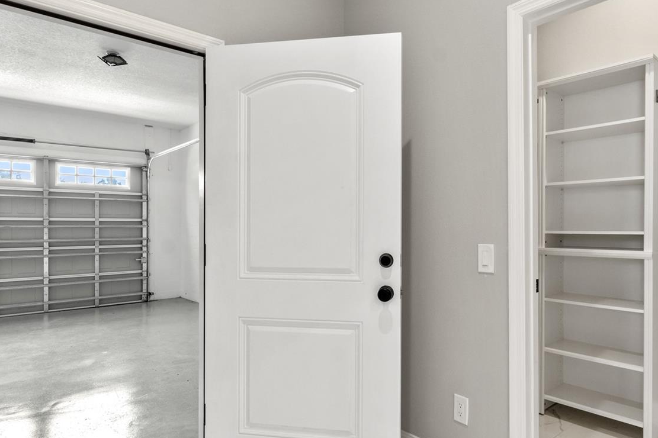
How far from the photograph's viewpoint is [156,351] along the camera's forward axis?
4.71 meters

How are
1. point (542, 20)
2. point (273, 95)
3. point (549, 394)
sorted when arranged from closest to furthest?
point (542, 20)
point (273, 95)
point (549, 394)

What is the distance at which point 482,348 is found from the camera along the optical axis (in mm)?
1879

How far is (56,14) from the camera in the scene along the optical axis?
183 cm

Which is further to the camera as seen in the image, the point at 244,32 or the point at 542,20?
the point at 244,32

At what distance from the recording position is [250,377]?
207cm

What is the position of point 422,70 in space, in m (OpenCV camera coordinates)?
(0.47, -0.73, 2.17)

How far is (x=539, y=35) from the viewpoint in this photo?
291cm

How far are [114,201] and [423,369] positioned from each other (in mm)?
6697

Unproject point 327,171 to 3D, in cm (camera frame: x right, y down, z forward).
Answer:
(0, -21, 200)

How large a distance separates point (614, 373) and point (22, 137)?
754 cm

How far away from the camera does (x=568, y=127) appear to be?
2.89m

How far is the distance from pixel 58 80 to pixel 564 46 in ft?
17.8

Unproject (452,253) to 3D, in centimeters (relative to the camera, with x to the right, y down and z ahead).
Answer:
(58, 16, 202)

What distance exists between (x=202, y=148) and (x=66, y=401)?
93.6 inches

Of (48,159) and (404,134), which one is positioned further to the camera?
(48,159)

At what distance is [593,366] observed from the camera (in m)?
2.73

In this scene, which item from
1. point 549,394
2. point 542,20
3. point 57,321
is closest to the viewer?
point 542,20

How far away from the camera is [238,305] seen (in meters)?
2.09

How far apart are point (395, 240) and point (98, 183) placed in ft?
22.2

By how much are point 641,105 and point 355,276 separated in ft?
6.75

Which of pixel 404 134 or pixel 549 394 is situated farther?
pixel 549 394

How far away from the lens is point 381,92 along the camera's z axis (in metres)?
1.94
